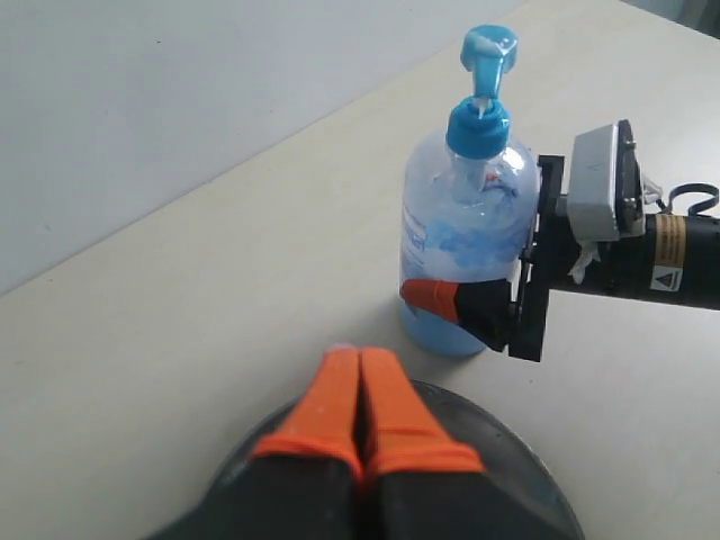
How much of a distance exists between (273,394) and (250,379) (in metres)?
0.025

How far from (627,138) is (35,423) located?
472 millimetres

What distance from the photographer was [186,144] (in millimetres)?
566

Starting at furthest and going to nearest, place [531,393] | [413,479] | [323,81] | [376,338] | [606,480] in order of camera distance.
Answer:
1. [323,81]
2. [376,338]
3. [531,393]
4. [606,480]
5. [413,479]

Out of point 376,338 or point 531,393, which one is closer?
point 531,393

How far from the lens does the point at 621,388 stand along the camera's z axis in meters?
0.431

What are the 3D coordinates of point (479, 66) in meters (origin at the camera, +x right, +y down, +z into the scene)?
(0.064, -0.094, 0.292)

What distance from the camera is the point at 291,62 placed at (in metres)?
0.595

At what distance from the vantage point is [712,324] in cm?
46.1

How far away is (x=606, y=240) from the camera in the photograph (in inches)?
10.99

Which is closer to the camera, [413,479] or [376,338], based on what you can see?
[413,479]

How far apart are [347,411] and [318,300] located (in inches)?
16.49

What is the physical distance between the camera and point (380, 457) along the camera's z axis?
8.0 centimetres

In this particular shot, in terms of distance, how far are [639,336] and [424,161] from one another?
251mm

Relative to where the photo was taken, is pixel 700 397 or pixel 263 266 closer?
pixel 700 397

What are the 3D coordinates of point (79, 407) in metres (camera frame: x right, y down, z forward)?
(-0.227, 0.133, 0.456)

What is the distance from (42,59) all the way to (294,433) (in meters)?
0.452

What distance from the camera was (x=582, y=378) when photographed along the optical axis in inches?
17.25

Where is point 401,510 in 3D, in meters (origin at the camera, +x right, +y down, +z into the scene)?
(0.005, 0.031, 0.065)

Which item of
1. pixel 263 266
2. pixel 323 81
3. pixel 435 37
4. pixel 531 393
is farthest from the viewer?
pixel 435 37

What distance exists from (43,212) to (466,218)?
39.0 centimetres

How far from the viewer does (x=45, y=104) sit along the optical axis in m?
0.451

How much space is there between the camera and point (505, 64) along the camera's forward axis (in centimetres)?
29.2
